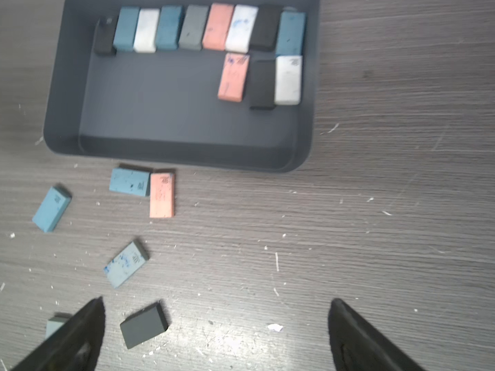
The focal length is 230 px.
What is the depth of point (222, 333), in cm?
22.7
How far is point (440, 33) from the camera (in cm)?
22.4
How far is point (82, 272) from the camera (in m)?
0.259
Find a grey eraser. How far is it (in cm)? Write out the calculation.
Location: (144, 324)
Endpoints: (122, 335), (165, 314)
Span in the image = √((165 - 122)² + (335 - 314)²) = 48 px
Physical span ≈ 4.7 cm
Depth = focal length · physical span / span in the image = 230 · 4.7 / 48 = 22.5 cm
